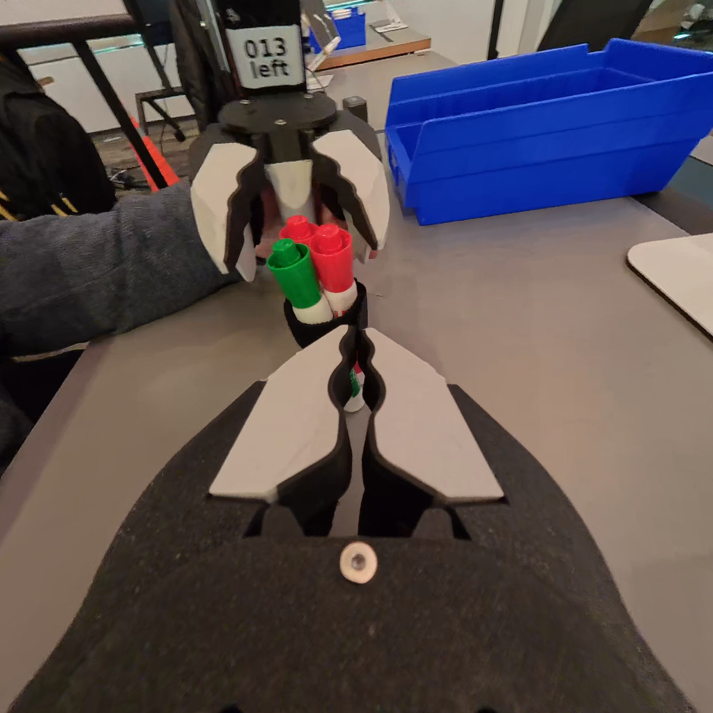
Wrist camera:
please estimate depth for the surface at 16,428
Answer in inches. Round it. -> The depth is 9 in.
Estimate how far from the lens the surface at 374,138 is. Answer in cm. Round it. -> Approximately 17 cm.
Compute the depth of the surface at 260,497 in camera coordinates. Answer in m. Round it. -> Roughly 0.06 m.
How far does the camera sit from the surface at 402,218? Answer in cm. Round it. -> Looks like 36 cm.
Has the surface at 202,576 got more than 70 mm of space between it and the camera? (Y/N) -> N
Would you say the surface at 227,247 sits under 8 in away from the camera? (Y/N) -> Y
